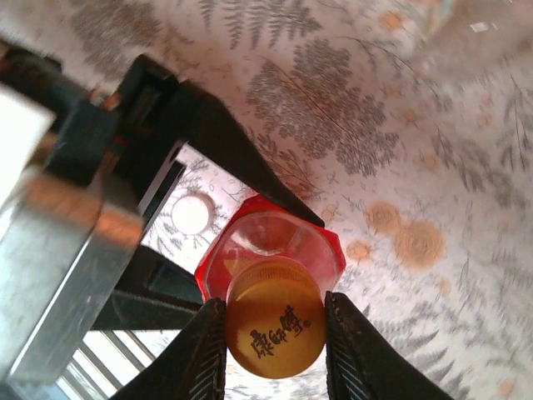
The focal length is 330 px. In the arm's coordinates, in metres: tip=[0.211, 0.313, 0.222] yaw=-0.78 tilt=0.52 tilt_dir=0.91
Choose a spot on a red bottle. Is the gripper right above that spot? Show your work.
Red bottle: at (275, 229)
Going straight down, the gripper lands at: (288, 246)
Gap right in the picture ≈ -0.003 m
Gap up in the picture ≈ 0.023 m
Picture right, in the arm's axes = (cos(yaw), sin(yaw)) = (cos(-0.78), sin(-0.78)) = (0.711, -0.703)
Picture up, in the arm's axes = (-sin(yaw), cos(yaw)) = (0.703, 0.711)
Move = gap right × picture right + gap up × picture up = -0.003 × (0.711, -0.703) + 0.023 × (0.703, 0.711) = (0.014, 0.018) m
Target = tip + move = (0.211, 0.313) + (0.014, 0.018) = (0.225, 0.331) m
Length of the move = √(0.014² + 0.018²) = 0.023 m
Lined up (within 0.02 m)? 0.023 ≥ 0.02, so no
